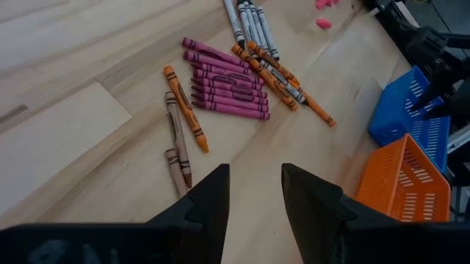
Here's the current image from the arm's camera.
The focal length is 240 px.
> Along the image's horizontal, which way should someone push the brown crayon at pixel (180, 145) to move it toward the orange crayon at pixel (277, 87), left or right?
right
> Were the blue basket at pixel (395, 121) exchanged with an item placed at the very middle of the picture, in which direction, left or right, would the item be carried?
right
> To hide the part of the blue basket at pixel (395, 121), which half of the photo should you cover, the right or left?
right
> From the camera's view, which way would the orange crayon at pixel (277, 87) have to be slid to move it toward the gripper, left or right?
left
